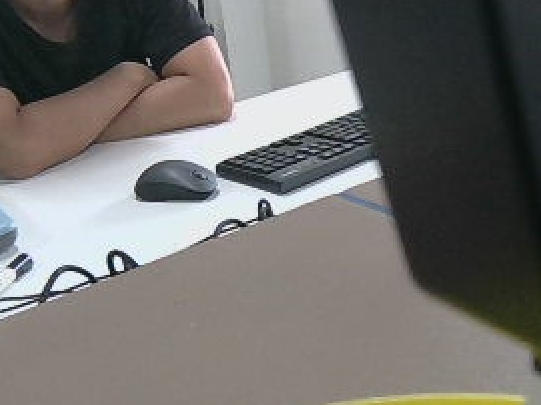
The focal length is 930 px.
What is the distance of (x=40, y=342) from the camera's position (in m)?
0.65

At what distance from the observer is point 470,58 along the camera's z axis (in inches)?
3.39

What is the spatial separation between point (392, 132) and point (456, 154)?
1.1 centimetres

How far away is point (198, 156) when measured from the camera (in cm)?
132.2

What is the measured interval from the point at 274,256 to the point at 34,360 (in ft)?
0.66

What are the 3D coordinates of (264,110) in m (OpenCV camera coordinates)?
(-0.008, -0.147, 1.508)

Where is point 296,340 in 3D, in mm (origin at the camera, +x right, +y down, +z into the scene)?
(17, 91, 612)

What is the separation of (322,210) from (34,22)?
77.4cm

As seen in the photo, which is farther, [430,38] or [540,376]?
[540,376]

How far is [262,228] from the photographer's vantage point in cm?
79.6

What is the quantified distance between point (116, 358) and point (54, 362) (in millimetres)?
41

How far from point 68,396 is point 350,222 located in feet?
0.98

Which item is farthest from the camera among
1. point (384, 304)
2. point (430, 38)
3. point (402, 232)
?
point (384, 304)

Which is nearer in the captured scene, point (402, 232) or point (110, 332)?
point (402, 232)

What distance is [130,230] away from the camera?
1.09 m

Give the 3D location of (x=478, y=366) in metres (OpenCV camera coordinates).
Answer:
(0.126, 0.099, 0.551)

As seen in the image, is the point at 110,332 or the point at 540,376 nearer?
the point at 540,376

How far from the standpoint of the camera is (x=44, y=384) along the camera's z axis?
1.963ft

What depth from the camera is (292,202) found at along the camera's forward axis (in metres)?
1.13

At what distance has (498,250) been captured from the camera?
96 mm

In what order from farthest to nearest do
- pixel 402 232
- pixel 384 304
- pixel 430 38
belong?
pixel 384 304, pixel 402 232, pixel 430 38

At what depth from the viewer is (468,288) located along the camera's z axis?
105mm
